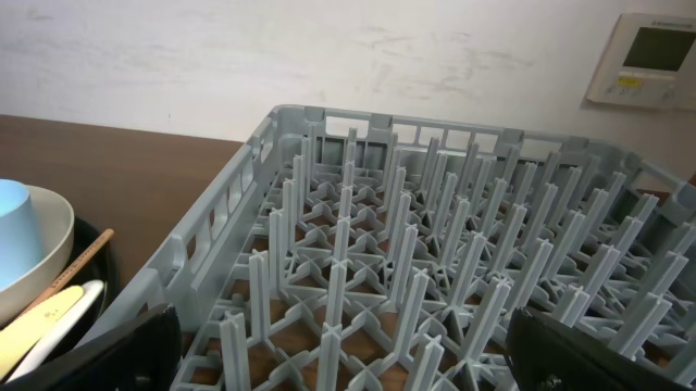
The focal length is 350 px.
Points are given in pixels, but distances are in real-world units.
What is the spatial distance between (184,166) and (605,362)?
556mm

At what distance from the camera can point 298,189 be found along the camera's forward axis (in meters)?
0.425

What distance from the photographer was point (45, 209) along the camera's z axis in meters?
0.335

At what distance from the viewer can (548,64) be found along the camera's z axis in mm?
552

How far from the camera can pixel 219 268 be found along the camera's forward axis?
0.293m

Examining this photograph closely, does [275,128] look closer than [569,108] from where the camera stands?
Yes

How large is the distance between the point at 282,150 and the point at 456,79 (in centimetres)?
30.4

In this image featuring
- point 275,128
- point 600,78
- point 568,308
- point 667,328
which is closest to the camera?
point 568,308

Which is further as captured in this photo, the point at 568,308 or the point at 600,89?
the point at 600,89

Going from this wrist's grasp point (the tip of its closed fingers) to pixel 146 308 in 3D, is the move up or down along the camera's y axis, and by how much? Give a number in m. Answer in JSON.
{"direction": "down", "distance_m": 0.029}

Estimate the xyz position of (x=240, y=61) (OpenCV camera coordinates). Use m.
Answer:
(-0.170, -0.217, 0.574)

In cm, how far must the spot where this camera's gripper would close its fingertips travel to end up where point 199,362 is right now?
19.9

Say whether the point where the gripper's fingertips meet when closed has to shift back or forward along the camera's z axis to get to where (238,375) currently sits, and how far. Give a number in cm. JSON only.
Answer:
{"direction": "forward", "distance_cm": 11.9}

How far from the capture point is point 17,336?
0.804 feet

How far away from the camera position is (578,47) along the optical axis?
0.538 metres

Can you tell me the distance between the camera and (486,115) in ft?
1.956

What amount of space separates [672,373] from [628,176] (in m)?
0.283

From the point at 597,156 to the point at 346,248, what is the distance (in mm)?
400

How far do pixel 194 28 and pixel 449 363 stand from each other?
1.901ft

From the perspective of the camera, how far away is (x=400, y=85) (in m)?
0.579

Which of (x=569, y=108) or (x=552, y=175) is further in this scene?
(x=569, y=108)

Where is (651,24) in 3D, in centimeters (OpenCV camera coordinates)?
(45.6, -25.3, 52.0)

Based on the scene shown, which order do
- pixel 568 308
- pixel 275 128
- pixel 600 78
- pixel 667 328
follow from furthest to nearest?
pixel 600 78 > pixel 275 128 > pixel 667 328 > pixel 568 308

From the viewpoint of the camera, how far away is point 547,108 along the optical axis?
0.586 metres

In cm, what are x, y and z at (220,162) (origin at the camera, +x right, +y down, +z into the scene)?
(-19.7, -5.1, 55.9)

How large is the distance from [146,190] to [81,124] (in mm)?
309

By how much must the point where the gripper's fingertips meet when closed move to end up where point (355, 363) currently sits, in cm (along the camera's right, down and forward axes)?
(0.8, 8.6, 15.6)
